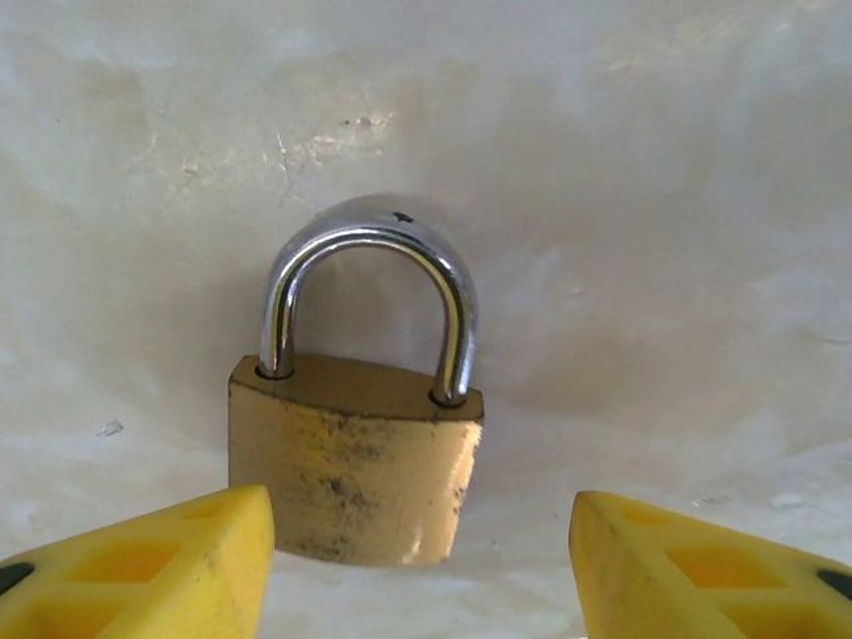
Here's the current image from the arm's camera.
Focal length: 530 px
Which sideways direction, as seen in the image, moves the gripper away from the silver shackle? right
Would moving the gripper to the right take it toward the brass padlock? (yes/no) No
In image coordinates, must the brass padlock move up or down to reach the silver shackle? up
